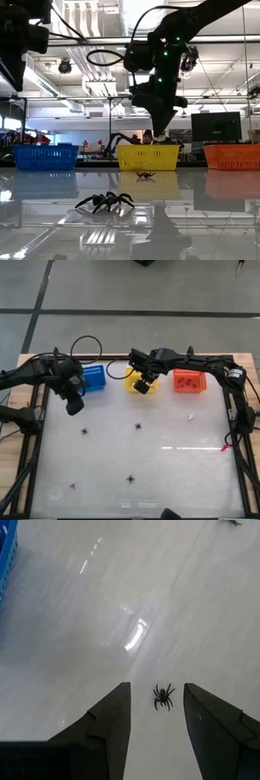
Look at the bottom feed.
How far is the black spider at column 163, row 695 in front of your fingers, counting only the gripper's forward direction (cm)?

14.9

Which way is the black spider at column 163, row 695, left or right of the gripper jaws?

right

